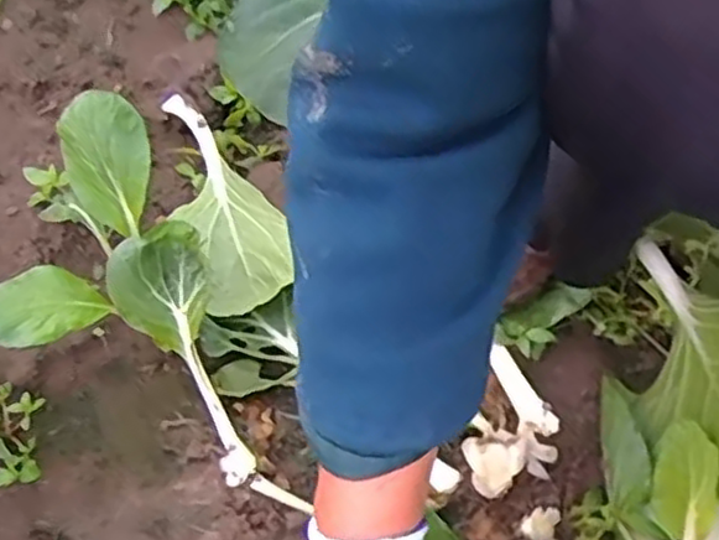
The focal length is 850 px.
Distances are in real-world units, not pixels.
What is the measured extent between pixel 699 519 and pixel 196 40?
0.47 metres

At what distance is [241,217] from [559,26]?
13.37 inches

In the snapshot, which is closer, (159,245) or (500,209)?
(500,209)

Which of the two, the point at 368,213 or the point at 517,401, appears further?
the point at 517,401

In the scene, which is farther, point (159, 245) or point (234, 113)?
point (234, 113)

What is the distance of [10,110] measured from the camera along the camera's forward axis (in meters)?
0.61

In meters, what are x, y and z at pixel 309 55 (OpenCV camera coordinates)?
(-0.018, -0.078, 0.308)

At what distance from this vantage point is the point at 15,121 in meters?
0.61

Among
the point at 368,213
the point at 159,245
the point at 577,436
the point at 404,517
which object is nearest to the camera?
the point at 368,213

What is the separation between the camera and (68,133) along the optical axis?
46.7 centimetres

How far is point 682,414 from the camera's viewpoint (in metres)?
0.49

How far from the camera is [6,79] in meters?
0.62

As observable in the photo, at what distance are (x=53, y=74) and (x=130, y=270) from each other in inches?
9.53

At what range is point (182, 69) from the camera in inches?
24.91

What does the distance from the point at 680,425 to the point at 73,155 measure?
0.37m

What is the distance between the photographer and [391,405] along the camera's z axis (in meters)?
0.33

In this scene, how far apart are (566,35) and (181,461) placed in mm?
362

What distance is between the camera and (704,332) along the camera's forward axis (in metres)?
0.51

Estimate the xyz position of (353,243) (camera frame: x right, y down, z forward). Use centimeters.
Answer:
(-0.2, -1.0, 31.7)

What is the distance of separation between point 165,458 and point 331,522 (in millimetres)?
179

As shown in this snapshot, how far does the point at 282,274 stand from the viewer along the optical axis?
20.42 inches

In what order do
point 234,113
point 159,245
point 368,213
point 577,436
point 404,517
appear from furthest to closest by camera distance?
point 234,113, point 577,436, point 159,245, point 404,517, point 368,213

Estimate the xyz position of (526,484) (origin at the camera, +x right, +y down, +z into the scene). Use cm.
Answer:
(9.7, 12.6, 50.5)
